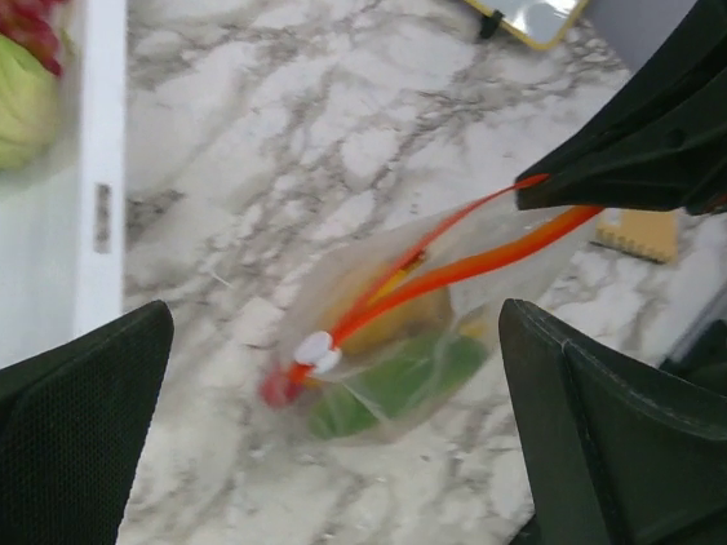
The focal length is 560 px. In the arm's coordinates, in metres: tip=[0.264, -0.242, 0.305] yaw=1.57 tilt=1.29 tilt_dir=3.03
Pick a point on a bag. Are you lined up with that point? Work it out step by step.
Bag: at (473, 267)
Going straight down, the gripper lands at: (207, 416)
Offset right in the image ≈ 0.099 m
Offset up in the image ≈ 0.054 m
Image right, in the arm's axes = (cos(yaw), sin(yaw)) = (cos(1.57), sin(1.57)) = (0.001, 1.000)
Image up, in the arm's axes = (-sin(yaw), cos(yaw)) = (-1.000, 0.001)
Move = offset right · image right + offset up · image up = 0.099 · (0.001, 1.000) + 0.054 · (-1.000, 0.001) = (-0.054, 0.099) m
Target = tip + move = (0.264, -0.242) + (-0.054, 0.099) = (0.210, -0.143) m
Length of the move = √((-0.054)² + 0.099²) = 0.113 m
Lined up (within 0.02 m)? 0.113 ≥ 0.02, so no
